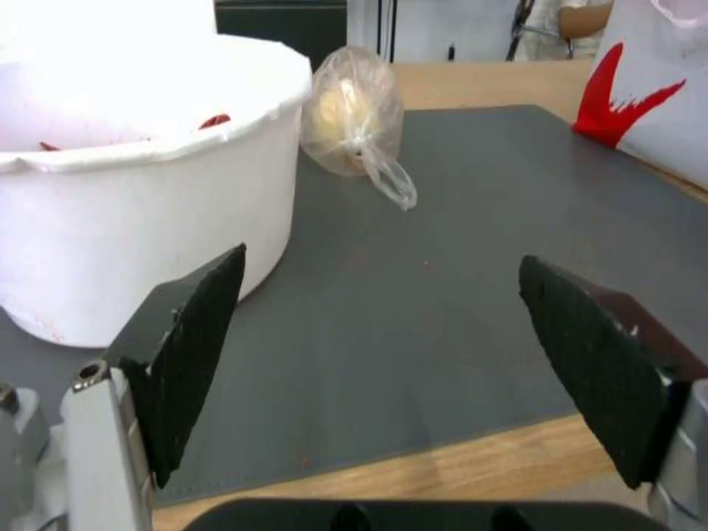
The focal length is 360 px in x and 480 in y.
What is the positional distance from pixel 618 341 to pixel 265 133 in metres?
0.17

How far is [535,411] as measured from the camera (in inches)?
7.11

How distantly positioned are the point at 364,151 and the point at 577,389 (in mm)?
269

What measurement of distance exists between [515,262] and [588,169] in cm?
19.4

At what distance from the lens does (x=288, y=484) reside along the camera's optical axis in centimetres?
15.3

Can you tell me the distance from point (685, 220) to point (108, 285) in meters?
0.45

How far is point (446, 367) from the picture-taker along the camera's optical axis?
19.8 cm

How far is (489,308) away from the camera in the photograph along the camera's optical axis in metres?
0.23

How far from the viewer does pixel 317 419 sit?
0.572 ft

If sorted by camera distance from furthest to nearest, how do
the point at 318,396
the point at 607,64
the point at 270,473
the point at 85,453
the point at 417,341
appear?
the point at 607,64 → the point at 417,341 → the point at 318,396 → the point at 270,473 → the point at 85,453

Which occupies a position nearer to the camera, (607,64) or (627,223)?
(627,223)

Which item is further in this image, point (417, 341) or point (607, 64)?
point (607, 64)

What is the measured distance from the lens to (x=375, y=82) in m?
0.35

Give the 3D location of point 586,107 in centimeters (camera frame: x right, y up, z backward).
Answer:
(29.4, 15.2, -44.6)

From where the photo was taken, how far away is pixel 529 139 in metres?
0.44

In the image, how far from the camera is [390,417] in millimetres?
177

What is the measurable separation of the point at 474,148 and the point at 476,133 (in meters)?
0.04

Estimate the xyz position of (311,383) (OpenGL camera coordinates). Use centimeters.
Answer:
(-2.2, -4.6, -18.9)

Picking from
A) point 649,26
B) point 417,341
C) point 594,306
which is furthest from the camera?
point 649,26

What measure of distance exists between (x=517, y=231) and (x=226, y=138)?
234mm

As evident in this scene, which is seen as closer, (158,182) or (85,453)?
(85,453)

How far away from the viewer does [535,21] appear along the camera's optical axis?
6.498 ft

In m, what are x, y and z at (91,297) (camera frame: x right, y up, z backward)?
(-0.140, -0.012, -0.188)
